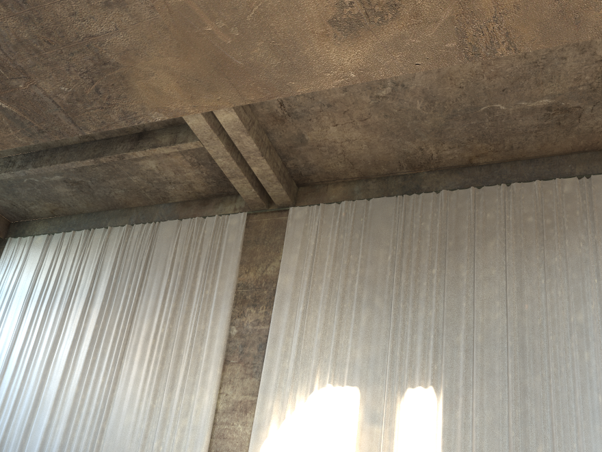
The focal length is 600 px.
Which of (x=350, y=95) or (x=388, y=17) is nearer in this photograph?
(x=388, y=17)

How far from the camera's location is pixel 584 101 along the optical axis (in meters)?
11.2

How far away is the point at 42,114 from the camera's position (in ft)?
14.7

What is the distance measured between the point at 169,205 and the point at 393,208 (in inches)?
237

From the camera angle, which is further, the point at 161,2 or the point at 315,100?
the point at 315,100

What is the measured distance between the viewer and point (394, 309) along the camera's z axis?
11.6m

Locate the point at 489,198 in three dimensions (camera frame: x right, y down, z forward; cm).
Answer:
(375, -53, 1224)

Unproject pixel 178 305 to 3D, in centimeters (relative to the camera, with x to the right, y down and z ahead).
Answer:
(-281, 181, 1364)

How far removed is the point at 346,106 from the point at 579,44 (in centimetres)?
405

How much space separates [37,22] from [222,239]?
1056 cm

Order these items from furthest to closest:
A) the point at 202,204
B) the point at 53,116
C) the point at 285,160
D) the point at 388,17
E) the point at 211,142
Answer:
the point at 202,204 > the point at 285,160 > the point at 211,142 > the point at 53,116 > the point at 388,17

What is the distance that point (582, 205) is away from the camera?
11.5 metres

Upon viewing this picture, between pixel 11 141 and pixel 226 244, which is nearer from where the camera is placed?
pixel 11 141

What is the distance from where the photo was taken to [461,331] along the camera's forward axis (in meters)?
10.9

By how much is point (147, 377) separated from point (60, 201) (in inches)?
243

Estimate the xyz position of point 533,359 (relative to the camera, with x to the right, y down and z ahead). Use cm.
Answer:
(398, 228, 1021)

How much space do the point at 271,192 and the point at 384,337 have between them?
14.3ft

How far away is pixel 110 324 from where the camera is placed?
45.9ft

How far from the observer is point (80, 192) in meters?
15.8

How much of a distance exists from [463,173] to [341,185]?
106 inches

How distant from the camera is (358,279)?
40.3 ft

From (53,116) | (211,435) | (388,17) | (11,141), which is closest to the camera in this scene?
(388,17)

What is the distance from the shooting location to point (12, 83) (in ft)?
13.9
